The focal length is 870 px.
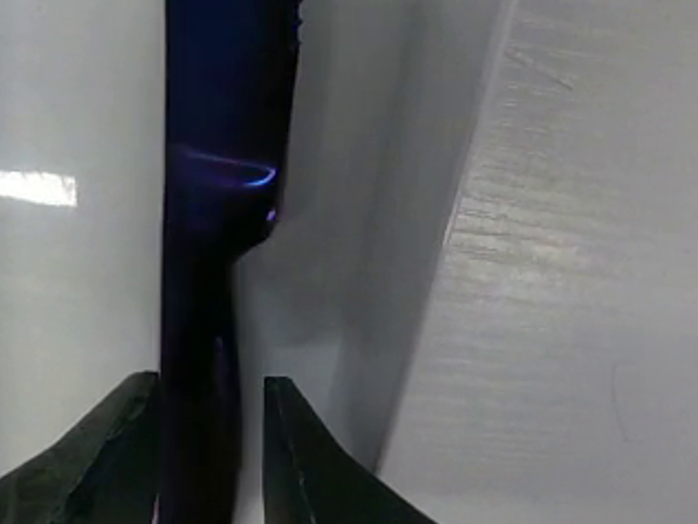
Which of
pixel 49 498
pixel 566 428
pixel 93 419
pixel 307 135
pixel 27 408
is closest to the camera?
pixel 49 498

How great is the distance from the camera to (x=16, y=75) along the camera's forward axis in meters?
0.129

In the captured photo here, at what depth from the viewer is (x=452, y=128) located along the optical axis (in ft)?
0.476

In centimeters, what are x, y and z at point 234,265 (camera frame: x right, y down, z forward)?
(-2.0, 0.1, 15.3)

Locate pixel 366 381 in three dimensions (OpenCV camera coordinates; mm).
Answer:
(3, 24, 171)

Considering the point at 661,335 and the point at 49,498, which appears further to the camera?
the point at 661,335

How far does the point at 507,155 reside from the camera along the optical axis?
0.490 ft

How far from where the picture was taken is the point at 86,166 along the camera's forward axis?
0.139 metres

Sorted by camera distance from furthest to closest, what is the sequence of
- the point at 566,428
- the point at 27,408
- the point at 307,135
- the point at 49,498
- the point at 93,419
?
the point at 566,428 → the point at 27,408 → the point at 307,135 → the point at 93,419 → the point at 49,498

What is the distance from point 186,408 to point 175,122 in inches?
2.09

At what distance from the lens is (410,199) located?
0.495 feet

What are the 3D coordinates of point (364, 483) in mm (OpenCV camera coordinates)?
(2, 24, 95)

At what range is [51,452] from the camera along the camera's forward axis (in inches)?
3.98

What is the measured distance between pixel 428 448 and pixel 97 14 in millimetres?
109

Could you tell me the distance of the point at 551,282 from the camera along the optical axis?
0.165 metres

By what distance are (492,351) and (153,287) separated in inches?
2.62

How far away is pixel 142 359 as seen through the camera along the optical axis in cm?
16.1

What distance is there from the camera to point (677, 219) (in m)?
0.161

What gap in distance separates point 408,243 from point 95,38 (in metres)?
0.064

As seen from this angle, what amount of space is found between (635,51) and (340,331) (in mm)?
69

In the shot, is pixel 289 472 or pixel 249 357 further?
pixel 249 357

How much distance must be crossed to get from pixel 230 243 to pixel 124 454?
0.131 ft

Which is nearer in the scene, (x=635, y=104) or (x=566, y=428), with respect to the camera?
(x=635, y=104)
